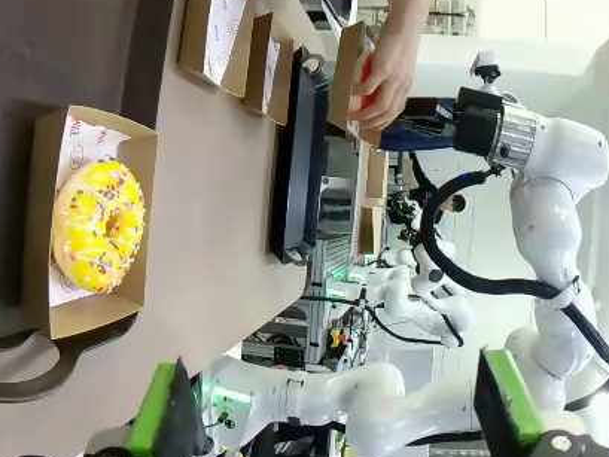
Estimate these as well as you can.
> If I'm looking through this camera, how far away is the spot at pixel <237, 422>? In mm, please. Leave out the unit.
1087
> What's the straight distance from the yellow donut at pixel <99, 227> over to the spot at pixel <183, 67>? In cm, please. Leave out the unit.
23.7
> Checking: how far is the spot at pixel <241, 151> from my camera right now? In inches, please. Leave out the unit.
30.2
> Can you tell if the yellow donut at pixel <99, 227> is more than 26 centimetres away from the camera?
yes
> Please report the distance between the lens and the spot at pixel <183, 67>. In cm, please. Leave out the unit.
52.7
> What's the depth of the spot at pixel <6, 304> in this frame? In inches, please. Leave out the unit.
12.3
